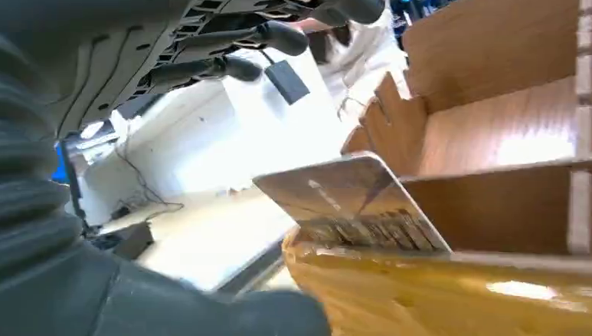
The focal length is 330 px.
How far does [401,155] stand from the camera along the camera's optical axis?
0.21m

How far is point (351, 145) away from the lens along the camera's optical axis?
0.630 ft

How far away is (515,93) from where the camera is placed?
0.21 metres

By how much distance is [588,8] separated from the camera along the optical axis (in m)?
0.13

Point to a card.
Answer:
(347, 202)

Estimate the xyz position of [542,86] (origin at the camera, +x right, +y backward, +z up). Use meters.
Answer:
(0.155, -0.202, 0.051)

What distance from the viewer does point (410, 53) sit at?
0.23 metres

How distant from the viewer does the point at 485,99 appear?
22.3cm

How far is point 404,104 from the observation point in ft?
0.75

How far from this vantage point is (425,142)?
229mm
